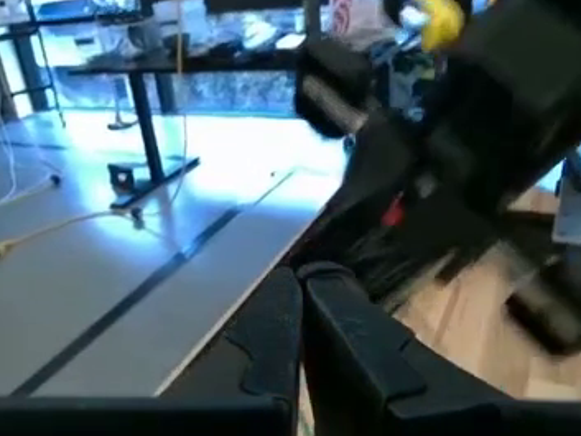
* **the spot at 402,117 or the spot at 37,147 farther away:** The spot at 37,147.
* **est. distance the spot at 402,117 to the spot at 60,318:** 2.10m.
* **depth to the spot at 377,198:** 0.23m.
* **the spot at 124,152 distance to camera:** 3.78m.
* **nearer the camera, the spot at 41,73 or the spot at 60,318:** The spot at 60,318.
